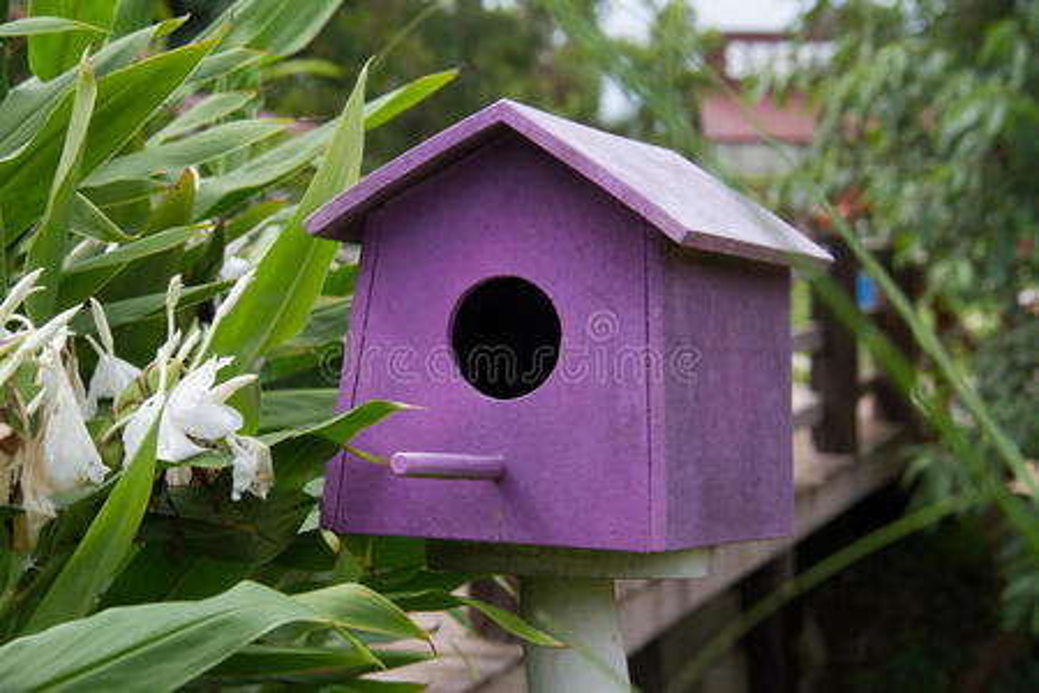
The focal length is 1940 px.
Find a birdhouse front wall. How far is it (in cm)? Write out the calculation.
Location: (532, 428)
Edge pixels: (499, 539), (504, 132)
Size in pixels = sqrt((504 - 499)^2 + (539 - 132)^2) = 407 px
Actual size ≈ 19.6 cm
Distance = focal length * actual size / size in pixels = 1940 * 19.6 / 407 = 93.4 cm
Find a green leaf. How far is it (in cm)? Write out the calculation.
Location: (294, 255)
Edge pixels: (238, 370), (365, 68)
Size in pixels = sqrt((365 - 238)^2 + (370 - 68)^2) = 328 px
Actual size ≈ 15.6 cm
Distance = focal length * actual size / size in pixels = 1940 * 15.6 / 328 = 92.3 cm
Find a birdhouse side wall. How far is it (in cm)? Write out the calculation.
Location: (719, 398)
Edge pixels: (714, 257), (726, 541)
Size in pixels = sqrt((726 - 714)^2 + (541 - 257)^2) = 284 px
Actual size ≈ 13.9 cm
Distance = focal length * actual size / size in pixels = 1940 * 13.9 / 284 = 95.0 cm
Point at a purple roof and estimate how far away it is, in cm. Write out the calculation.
Location: (601, 165)
Edge pixels: (324, 206), (827, 257)
Size in pixels = sqrt((827 - 324)^2 + (257 - 206)^2) = 506 px
Actual size ≈ 24.3 cm
Distance = focal length * actual size / size in pixels = 1940 * 24.3 / 506 = 93.2 cm
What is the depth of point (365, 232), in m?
0.977
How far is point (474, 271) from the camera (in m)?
0.948
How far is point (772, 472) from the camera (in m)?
0.991
